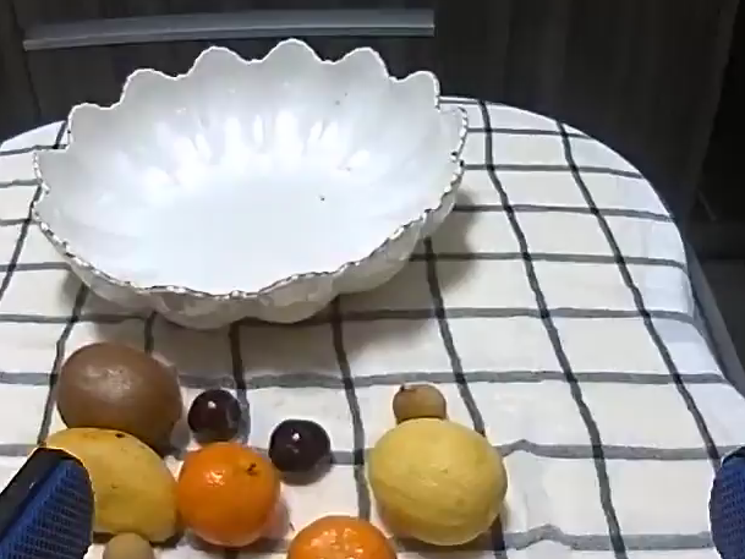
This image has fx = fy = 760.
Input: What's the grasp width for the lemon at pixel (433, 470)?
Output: 0.058 m
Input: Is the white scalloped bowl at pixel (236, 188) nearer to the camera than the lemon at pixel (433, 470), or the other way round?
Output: the lemon
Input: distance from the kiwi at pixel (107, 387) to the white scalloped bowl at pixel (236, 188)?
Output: 0.224 m
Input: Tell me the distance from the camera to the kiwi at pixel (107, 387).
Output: 0.339 m
